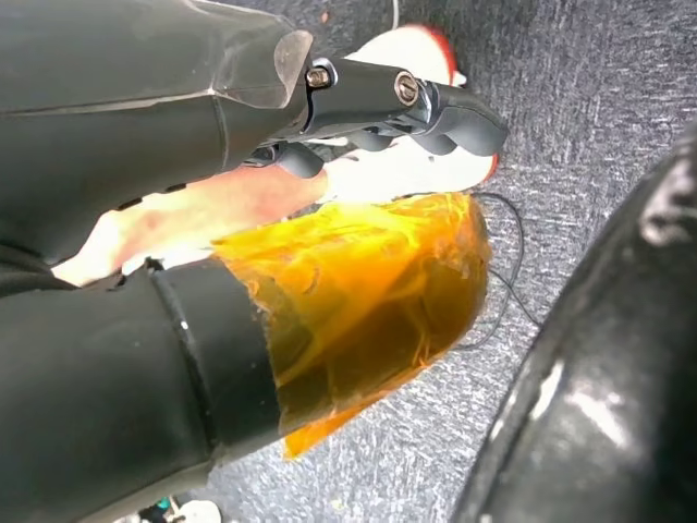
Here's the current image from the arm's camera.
Between the surface at <646, 49> and the surface at <512, 332>, the greater distance from the camera belongs to the surface at <512, 332>.
The depth at the surface at <553, 220> is 32.4 centimeters.
The picture puts the surface at <545, 140> at a depth of 32.6 centimeters.
Of the surface at <419, 22> and the surface at <545, 248>, the one nearer the lens is the surface at <545, 248>.
The actual distance between the surface at <545, 140> and the surface at <545, 248> is close to 7.7 centimeters.
A string stretched from the surface at <339, 491> to the surface at <419, 22> would measure 44.3 centimeters.
